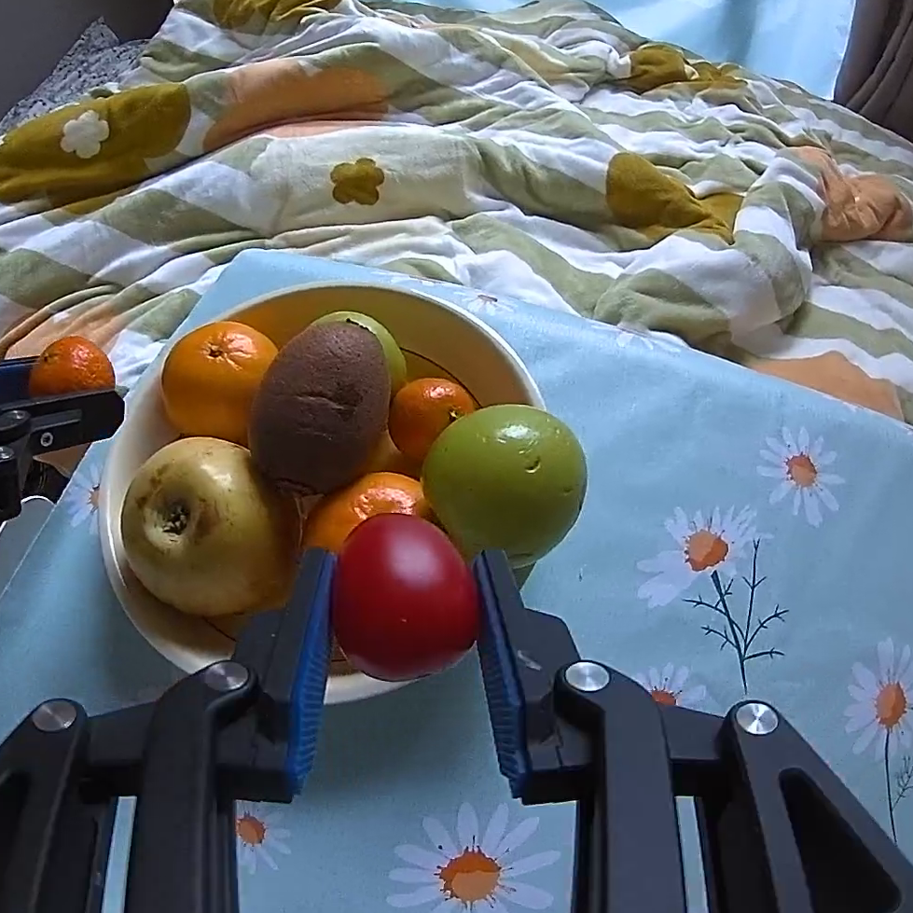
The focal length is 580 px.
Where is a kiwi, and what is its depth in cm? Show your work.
Location: (317, 416)
Endpoints: (281, 488), (362, 326)
Apparent size = sqrt((362 - 281)^2 + (488 - 326)^2) = 181 px
Actual size: about 6.6 cm
Depth = focal length * actual size / apparent size = 580 * 6.6 / 181 = 21.1 cm
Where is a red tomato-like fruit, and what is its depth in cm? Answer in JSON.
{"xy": [406, 610], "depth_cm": 10.3}
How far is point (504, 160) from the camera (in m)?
0.627
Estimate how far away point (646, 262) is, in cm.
50.3
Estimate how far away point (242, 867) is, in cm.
17.4
